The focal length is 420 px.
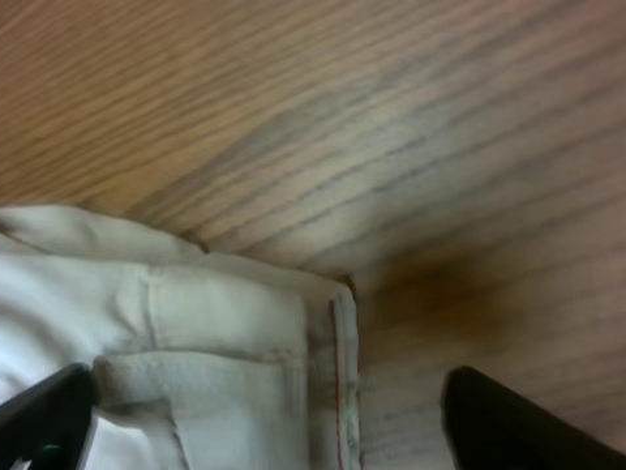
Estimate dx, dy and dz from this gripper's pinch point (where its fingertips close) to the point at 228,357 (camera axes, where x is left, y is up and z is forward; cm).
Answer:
(1.7, -0.5, 4.1)

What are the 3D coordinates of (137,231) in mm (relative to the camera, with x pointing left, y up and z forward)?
(66, 1, 153)

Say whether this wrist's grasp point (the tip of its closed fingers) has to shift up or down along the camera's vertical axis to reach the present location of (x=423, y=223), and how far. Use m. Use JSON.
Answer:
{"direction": "up", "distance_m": 0.038}

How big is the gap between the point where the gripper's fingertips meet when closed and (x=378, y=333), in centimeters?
5.5

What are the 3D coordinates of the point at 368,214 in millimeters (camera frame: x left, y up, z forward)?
(-18, 7, 140)

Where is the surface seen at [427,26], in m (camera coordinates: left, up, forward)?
(-0.035, 0.065, 0.136)

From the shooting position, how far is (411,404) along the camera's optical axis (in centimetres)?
13.8

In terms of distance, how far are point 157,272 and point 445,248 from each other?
0.095 m

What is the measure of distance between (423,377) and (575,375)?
0.042m

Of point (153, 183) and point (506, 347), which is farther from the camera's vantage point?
point (153, 183)

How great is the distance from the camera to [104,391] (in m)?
0.137

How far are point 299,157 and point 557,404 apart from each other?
10.8cm

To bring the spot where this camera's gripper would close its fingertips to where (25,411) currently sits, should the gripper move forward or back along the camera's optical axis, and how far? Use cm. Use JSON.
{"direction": "back", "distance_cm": 3.0}

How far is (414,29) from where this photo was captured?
0.449 ft

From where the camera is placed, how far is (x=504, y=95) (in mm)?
132

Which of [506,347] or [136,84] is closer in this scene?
[506,347]

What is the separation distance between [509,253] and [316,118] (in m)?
0.073

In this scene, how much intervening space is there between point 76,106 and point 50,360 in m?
0.098

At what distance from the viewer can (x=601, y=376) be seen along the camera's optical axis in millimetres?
129

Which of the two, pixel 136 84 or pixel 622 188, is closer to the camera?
pixel 622 188

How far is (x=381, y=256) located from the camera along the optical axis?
0.139m

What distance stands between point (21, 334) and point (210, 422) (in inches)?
3.08

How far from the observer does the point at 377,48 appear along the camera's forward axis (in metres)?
0.139

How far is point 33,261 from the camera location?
0.484ft

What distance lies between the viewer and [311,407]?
0.447ft
